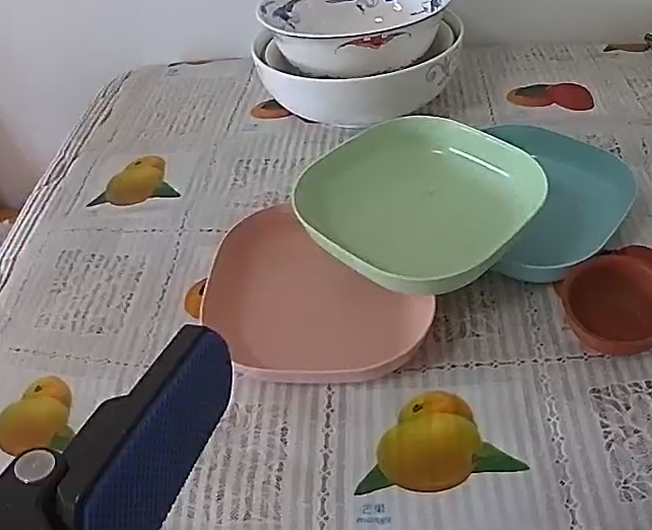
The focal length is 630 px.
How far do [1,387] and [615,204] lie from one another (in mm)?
451

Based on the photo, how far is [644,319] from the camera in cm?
34.1

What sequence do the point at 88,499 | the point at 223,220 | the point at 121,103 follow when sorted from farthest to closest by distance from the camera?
the point at 121,103, the point at 223,220, the point at 88,499

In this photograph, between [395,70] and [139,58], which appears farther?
[139,58]

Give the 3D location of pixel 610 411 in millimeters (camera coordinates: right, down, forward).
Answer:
(150, 86, 313)

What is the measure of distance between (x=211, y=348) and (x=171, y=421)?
0.059 feet

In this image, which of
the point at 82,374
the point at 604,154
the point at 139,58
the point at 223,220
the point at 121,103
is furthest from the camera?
the point at 139,58

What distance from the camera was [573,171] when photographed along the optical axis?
44.4cm

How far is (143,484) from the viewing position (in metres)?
0.09

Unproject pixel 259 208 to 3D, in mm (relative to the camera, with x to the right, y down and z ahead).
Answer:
(-51, -42, 479)

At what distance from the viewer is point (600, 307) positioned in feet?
1.15

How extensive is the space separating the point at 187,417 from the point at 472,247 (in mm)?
296

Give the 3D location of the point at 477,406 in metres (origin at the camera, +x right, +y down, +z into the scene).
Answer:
(0.080, 0.080, 0.335)

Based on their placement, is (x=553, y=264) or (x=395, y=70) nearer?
(x=553, y=264)

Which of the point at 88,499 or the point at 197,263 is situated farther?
the point at 197,263

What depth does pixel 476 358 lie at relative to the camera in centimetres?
35.7

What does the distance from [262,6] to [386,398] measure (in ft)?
1.24

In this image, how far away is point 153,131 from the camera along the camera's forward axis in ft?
1.94

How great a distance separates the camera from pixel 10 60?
28.20 inches

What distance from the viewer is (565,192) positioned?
43.9cm

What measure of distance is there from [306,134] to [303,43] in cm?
8.9

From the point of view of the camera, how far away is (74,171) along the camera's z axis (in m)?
0.56

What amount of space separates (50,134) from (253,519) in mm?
653
